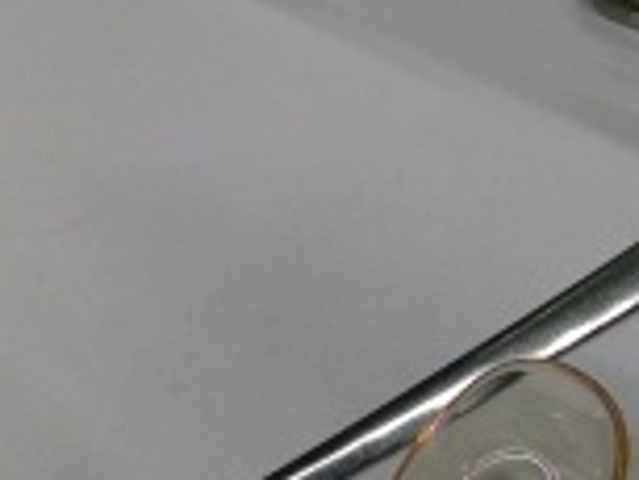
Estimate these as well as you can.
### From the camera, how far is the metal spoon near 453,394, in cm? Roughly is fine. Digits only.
14

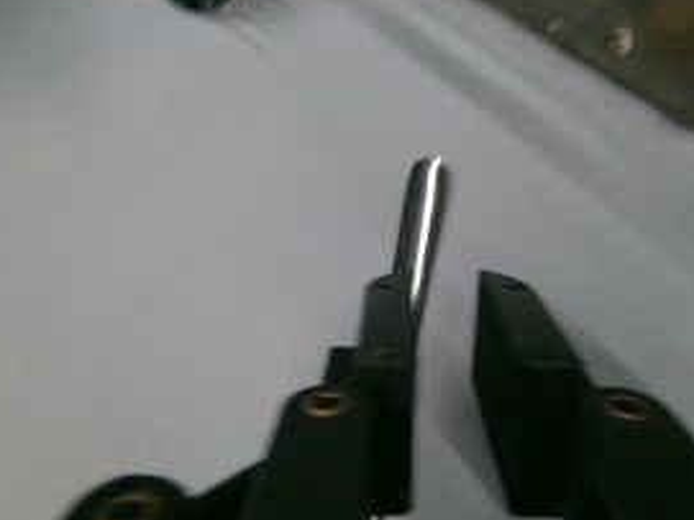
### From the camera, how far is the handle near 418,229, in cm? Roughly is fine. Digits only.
14

